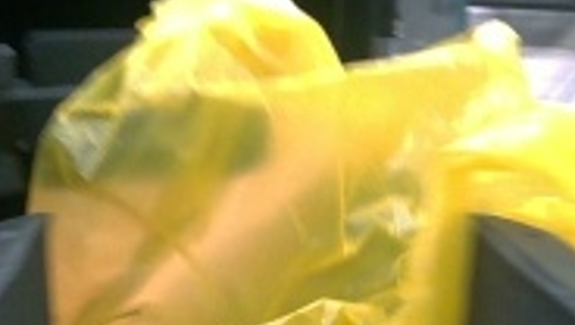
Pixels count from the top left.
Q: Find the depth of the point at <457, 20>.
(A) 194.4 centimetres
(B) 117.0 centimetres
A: A
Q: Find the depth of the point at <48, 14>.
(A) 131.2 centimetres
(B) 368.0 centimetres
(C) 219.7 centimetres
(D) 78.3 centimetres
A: A
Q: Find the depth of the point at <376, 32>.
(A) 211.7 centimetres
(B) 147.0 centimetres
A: B
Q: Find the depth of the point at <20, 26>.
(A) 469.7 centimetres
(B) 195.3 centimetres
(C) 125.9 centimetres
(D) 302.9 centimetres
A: C
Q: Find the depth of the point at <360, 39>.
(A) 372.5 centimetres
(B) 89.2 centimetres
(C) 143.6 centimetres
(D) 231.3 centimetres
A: C
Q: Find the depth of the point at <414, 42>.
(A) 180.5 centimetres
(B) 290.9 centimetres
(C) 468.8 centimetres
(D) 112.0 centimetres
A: A
